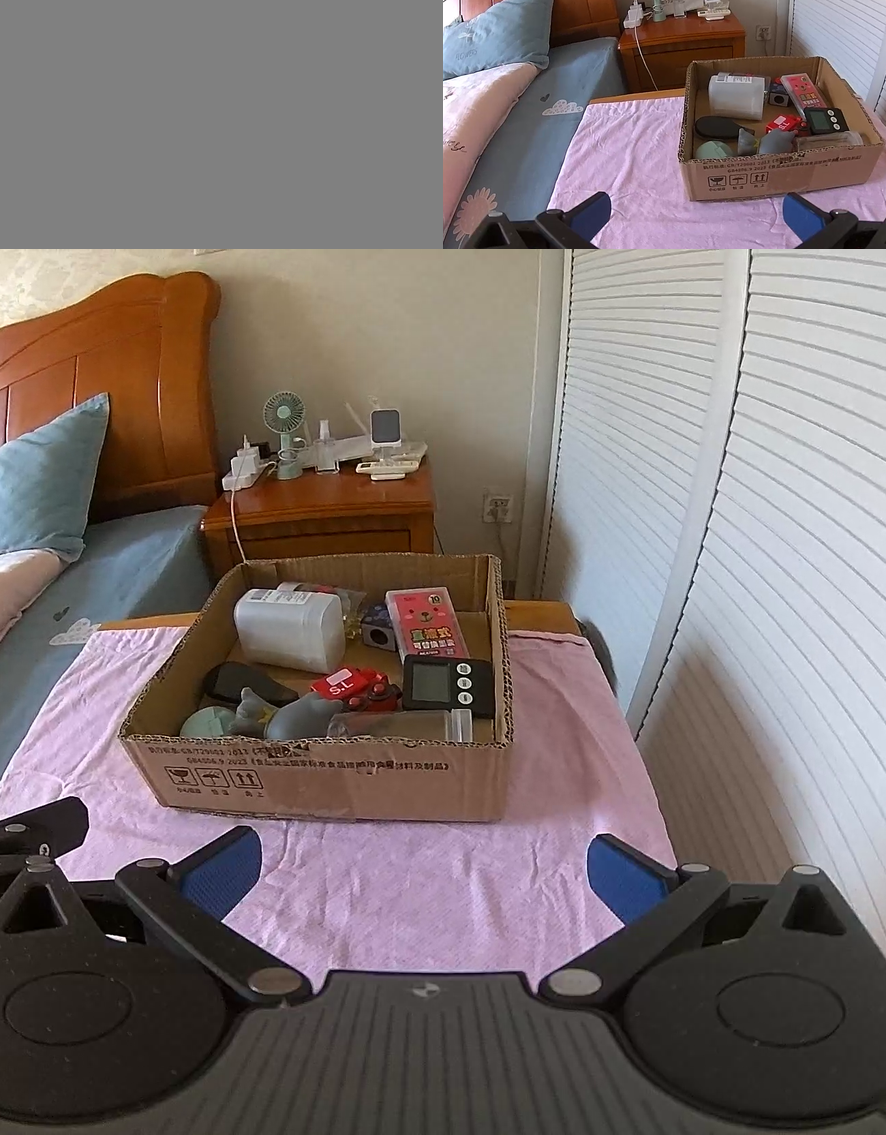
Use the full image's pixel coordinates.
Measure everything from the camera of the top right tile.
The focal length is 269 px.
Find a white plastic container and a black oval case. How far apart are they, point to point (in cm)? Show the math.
White plastic container: at (735, 97), depth ~ 38.9 cm
Black oval case: at (716, 128), depth ~ 38.3 cm
Gap in the image plane ~ 5.3 cm
Depth gap = 38.9 - 38.3 = 0.6 cm
Distance = sqrt(gap in the image plane**2 + depth gap**2) = sqrt(5.3**2 + 0.6**2) = 5.3 cm
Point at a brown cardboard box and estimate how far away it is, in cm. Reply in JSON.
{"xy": [778, 177], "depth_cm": 29.3}
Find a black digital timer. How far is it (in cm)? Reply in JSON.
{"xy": [824, 121], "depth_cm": 36.6}
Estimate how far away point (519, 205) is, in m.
0.427
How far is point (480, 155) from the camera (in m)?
0.537
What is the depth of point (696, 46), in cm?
94.7
